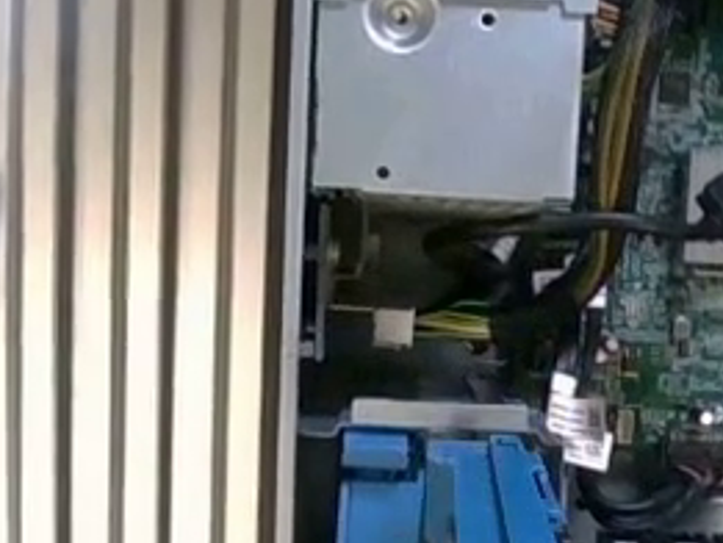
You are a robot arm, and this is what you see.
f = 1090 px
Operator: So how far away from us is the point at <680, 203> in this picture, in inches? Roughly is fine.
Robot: roughly 16 inches
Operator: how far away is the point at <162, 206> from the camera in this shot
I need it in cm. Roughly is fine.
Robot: roughly 43 centimetres
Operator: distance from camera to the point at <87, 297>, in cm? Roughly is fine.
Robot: roughly 44 centimetres
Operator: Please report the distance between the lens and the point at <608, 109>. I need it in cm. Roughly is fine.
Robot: roughly 33 centimetres
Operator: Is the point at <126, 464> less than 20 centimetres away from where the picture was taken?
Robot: no
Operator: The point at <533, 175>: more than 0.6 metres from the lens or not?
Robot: no
